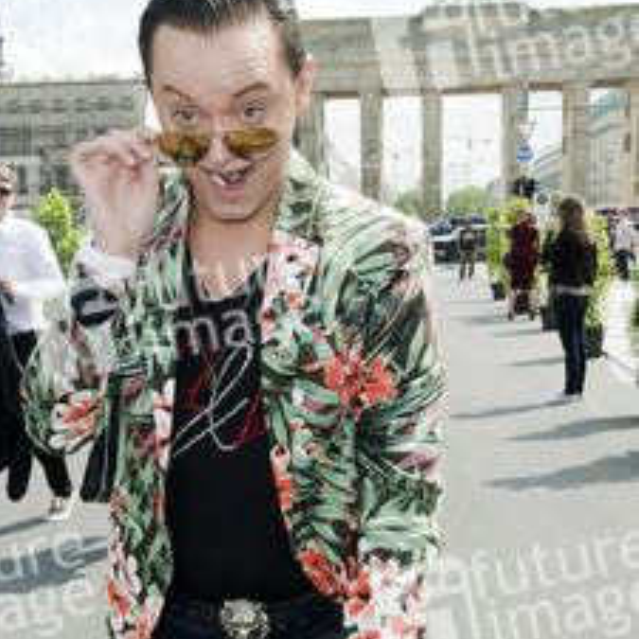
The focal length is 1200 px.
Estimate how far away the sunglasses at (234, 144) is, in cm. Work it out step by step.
Edge pixels: (159, 148), (279, 142)
Physical size ≈ 12.5 cm
Size in the image = √((279 - 159)² + (148 - 142)²) = 120 px
Depth = focal length · physical size / size in the image = 1200 · 12.5 / 120 = 125.0 cm
